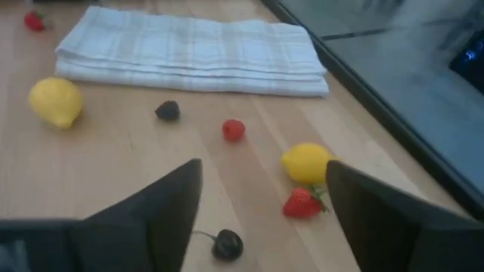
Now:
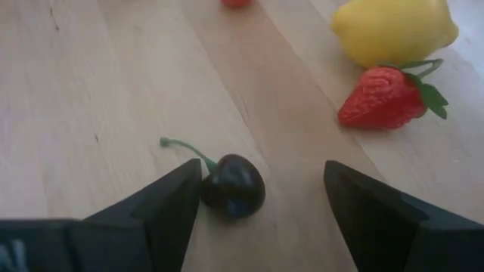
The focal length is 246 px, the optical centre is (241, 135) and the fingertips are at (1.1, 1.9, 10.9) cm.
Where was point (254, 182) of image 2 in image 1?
[238, 244]
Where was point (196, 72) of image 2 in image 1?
[209, 179]
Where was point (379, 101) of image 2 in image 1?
[301, 205]
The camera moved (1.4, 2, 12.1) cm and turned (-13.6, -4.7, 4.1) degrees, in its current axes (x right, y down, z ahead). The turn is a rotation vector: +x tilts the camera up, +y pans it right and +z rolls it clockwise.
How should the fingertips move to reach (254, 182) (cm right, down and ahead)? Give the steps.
In image 1: (238, 244)
Lens distortion: small
With the camera's turn undone = (238, 244) rotated by (13.6, 4.7, -4.1) degrees = (263, 179)
Shift in x = 263 - 254 = 9 px, too small to triangulate
Depth by eye: about 9.6 cm
Right of the camera = (x - centre x) * depth / focal length = (254 - 241) * 9.6 / 246 = 0.5 cm
Down from the camera = (y - centre y) * depth / focal length = (182 - 135) * 9.6 / 246 = 1.8 cm
Offset = (right, down, depth) - fingertips = (0.5, 1.8, 9.6) - (1.1, 1.9, 10.9) = (-0.6, -0.1, -1.3) cm
If I closed now, would that point be between the fingertips? yes
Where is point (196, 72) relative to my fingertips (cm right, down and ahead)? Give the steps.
In image 1: (209, 179)
Lens distortion: small
With the camera's turn undone = (209, 179) rotated by (13.6, 4.7, -4.1) degrees = (231, 121)
Shift in y = 121 - 72 = 49 px
Pixels from centre = 121 - 135 = -14 px
Depth = (focal length * move down - pixels from centre * move ahead) / shift = (246 * 2 - (-14) * 12.1) / 49 = (492 - (-169.4)) / 49 = 661.4 / 49 = 13.5 cm
Right of the camera = (x - centre x) * depth / focal length = (196 - 241) * 13.5 / 246 = -2.5 cm
Down from the camera = (y - centre y) * depth / focal length = (72 - 135) * 13.5 / 246 = -3.5 cm
Offset = (right, down, depth) - fingertips = (-2.5, -3.5, 13.5) - (1.1, 1.9, 10.9) = (-3.6, -5.4, 2.6) cm
If I closed now, would that point be between the fingertips? no
